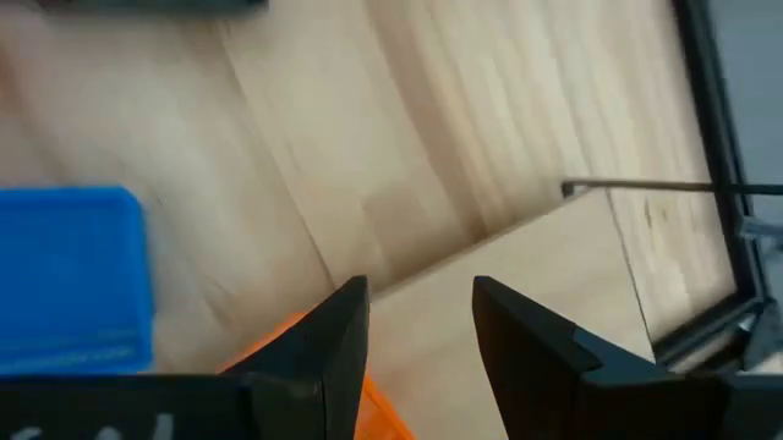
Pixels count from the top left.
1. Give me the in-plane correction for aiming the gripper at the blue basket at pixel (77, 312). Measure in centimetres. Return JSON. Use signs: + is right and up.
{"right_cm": -23.7, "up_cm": -10.5}
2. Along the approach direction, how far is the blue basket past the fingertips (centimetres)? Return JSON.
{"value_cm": 14.8}
